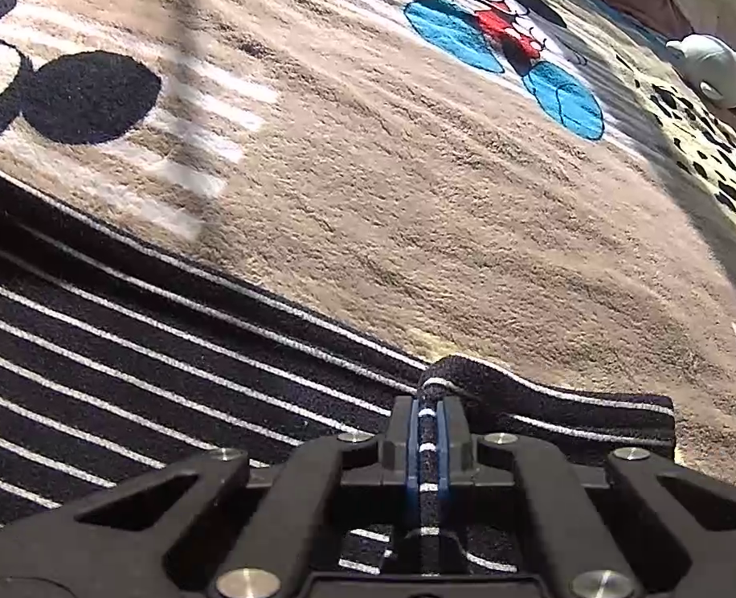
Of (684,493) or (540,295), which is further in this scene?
(540,295)

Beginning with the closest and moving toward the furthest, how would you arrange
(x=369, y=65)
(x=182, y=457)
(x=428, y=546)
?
(x=428, y=546), (x=182, y=457), (x=369, y=65)

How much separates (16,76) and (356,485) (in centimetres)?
21.3

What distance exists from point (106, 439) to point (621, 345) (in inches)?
8.80

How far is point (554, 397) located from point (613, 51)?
60.8 centimetres

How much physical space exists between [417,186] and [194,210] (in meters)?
0.11

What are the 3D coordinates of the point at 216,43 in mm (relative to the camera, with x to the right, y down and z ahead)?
(-78, -125, 273)

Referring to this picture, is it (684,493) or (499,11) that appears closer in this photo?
(684,493)

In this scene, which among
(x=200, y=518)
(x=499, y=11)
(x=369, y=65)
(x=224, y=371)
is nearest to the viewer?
(x=200, y=518)

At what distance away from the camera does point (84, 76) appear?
21.7 cm

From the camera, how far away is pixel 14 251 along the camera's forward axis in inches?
5.82

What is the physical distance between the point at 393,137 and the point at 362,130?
17mm

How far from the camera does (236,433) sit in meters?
0.15

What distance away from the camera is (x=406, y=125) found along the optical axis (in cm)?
29.3

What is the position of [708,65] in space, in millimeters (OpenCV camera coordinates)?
(476, -329, 702)

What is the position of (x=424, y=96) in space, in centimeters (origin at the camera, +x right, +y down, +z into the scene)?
(3.1, -11.3, 32.2)

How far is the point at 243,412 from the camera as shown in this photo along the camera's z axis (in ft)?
0.51

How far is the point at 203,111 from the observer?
0.23 meters

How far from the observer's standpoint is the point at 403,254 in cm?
23.6

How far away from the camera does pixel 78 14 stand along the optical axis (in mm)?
242

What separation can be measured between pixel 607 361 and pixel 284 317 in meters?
0.15

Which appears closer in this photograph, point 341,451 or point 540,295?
point 341,451

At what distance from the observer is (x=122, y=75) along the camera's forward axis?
227 millimetres
